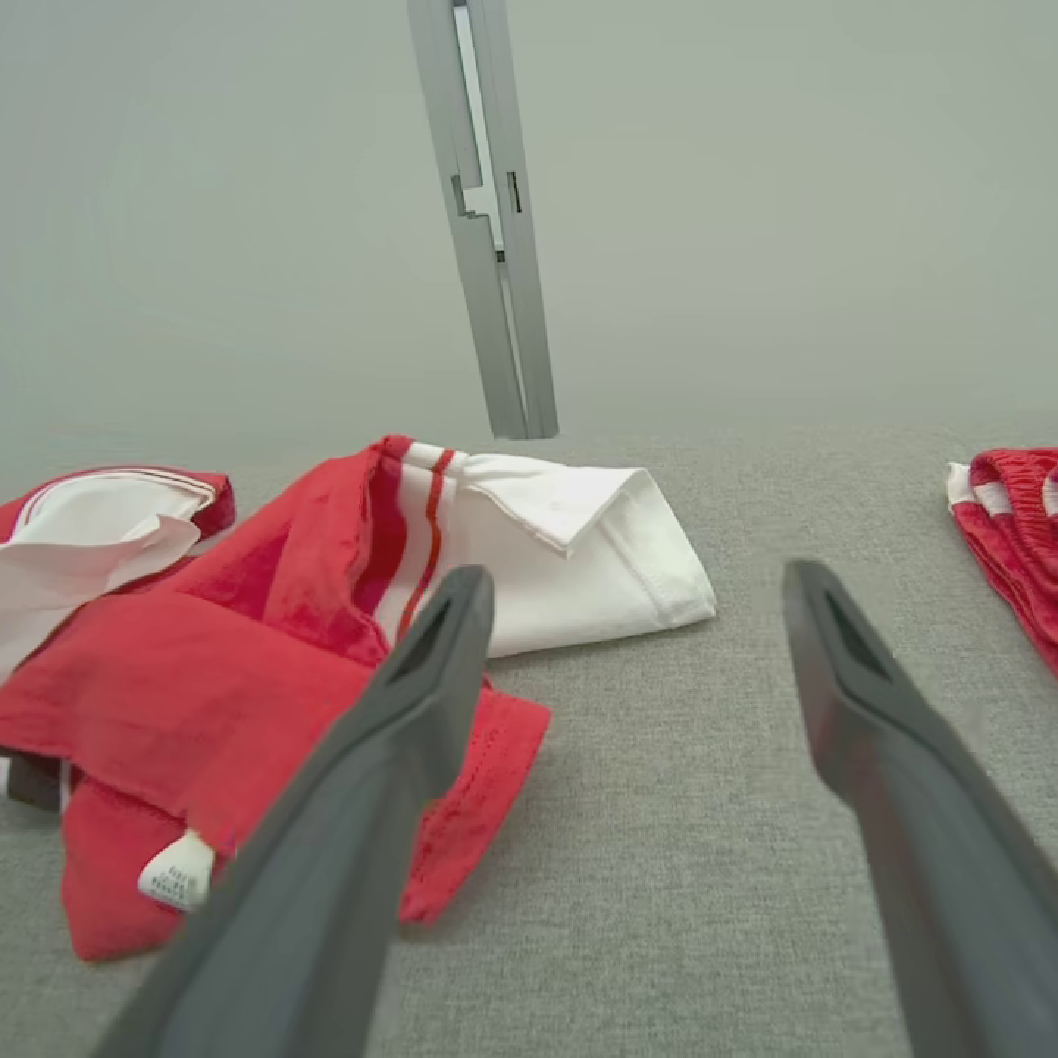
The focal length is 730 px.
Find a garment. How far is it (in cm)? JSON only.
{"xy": [150, 729], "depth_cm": 20.5}
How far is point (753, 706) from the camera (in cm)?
25.1
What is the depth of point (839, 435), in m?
0.439
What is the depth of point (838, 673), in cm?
8.6
